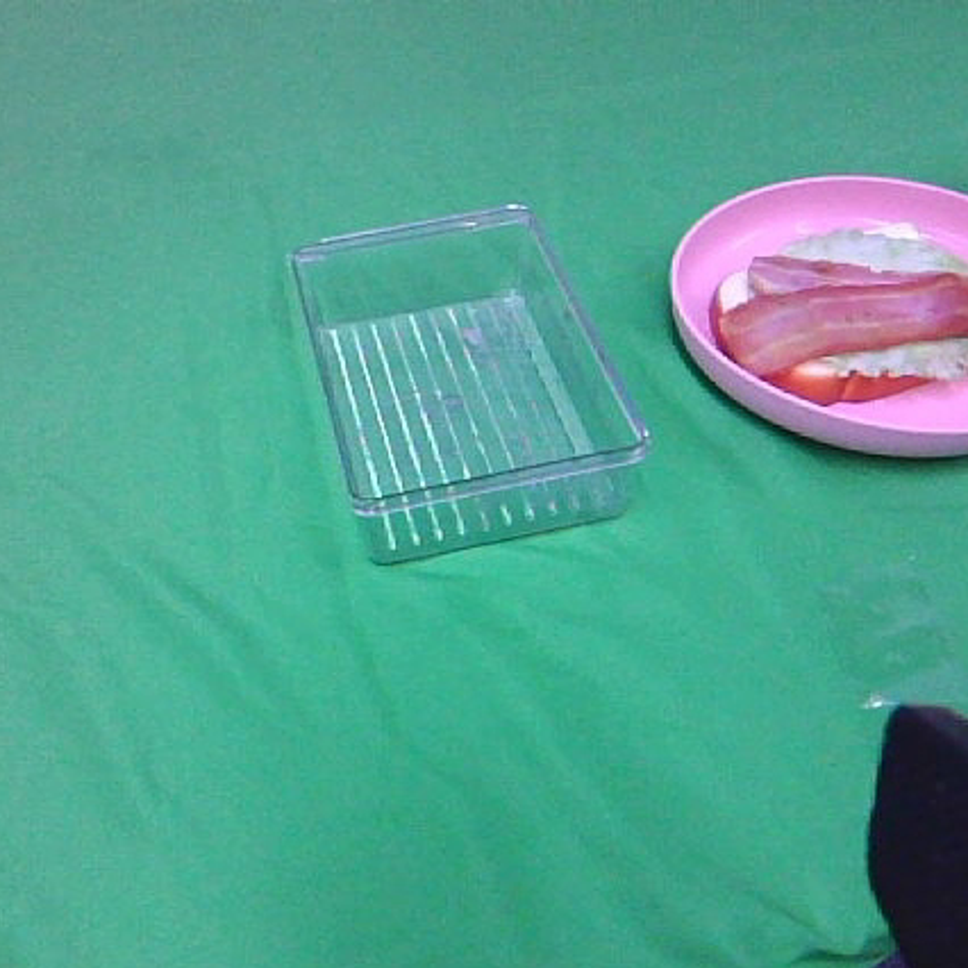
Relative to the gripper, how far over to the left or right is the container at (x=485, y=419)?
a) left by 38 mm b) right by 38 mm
b)
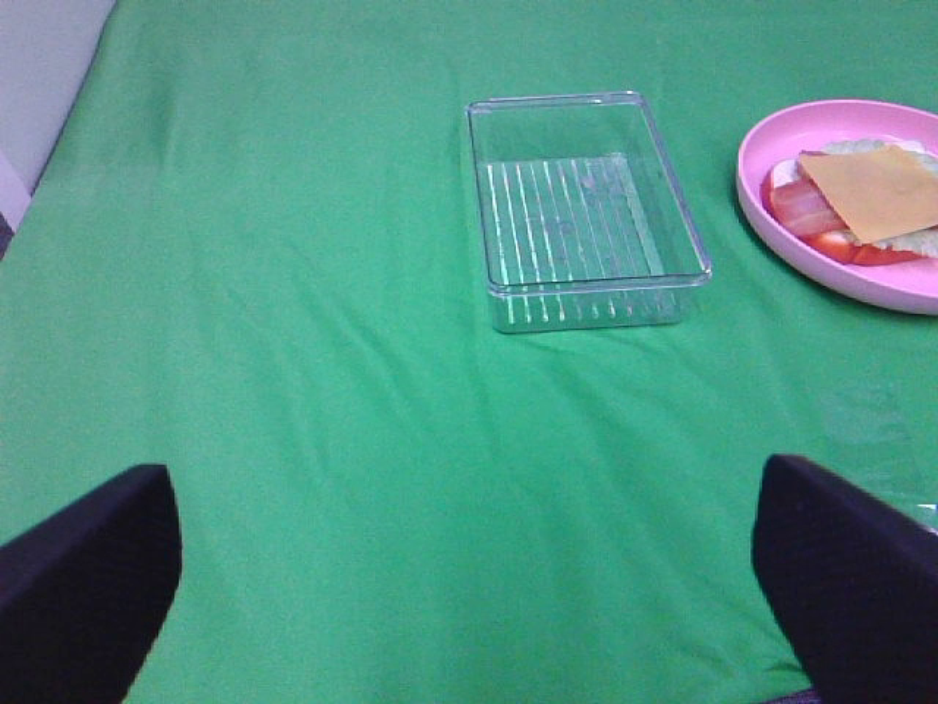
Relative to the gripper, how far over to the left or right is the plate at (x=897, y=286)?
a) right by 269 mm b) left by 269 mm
a)
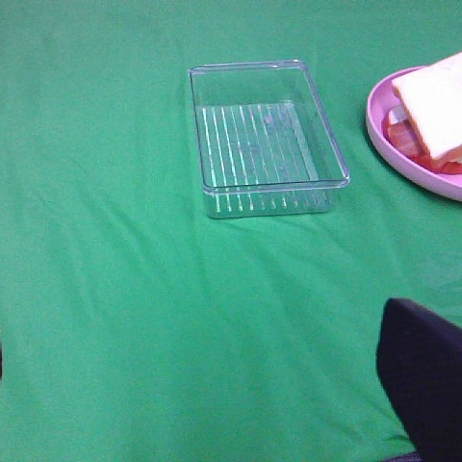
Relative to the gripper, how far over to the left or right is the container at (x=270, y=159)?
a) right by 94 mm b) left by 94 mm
a)
